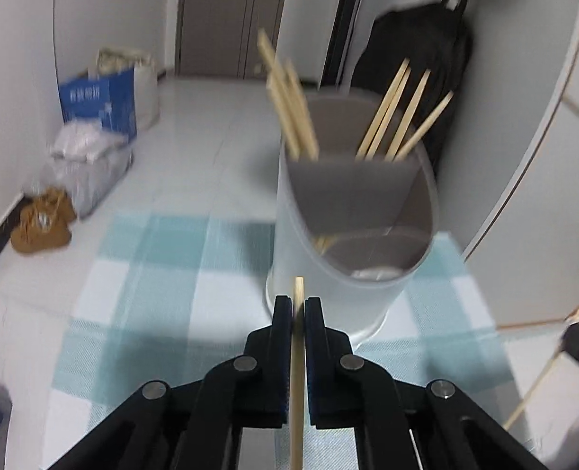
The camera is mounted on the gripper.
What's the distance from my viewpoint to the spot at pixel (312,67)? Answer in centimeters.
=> It's roughly 214.7 cm from the lens.
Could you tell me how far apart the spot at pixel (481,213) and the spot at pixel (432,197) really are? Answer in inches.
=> The distance is about 9.4 in.
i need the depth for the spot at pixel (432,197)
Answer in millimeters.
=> Roughly 192 mm.
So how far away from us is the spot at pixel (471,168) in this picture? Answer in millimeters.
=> Its depth is about 374 mm.
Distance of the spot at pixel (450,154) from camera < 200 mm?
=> no
